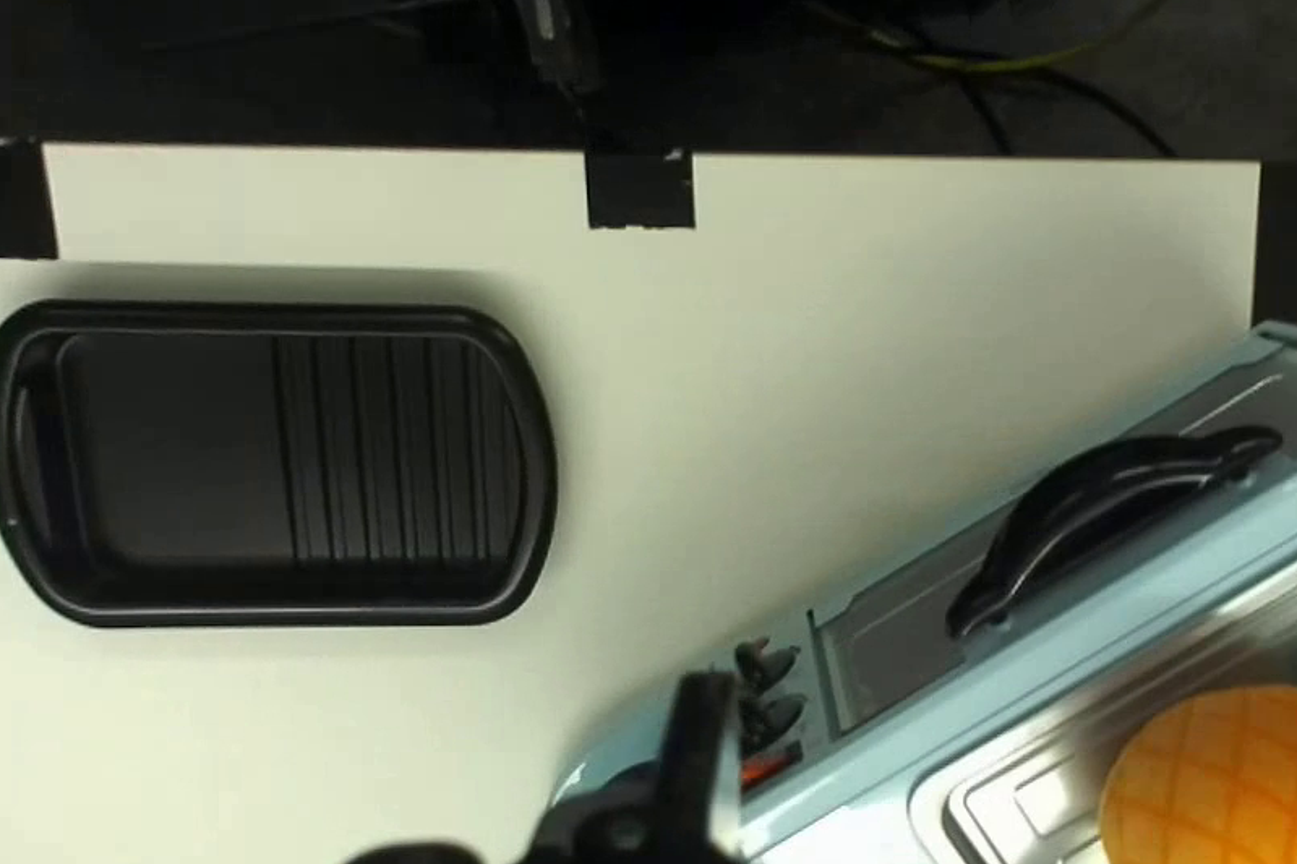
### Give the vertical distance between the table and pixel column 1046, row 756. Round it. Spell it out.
eighteen centimetres

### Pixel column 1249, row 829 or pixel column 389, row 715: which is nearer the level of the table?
pixel column 389, row 715

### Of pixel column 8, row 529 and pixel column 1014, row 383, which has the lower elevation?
pixel column 1014, row 383

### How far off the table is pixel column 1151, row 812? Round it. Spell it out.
twenty-three centimetres

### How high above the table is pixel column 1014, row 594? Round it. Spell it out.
sixteen centimetres

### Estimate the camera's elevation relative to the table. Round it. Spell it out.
fifty-seven centimetres

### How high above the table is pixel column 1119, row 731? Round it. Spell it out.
nineteen centimetres

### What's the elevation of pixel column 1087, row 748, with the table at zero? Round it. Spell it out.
eighteen centimetres

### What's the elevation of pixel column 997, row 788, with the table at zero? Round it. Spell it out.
eighteen centimetres

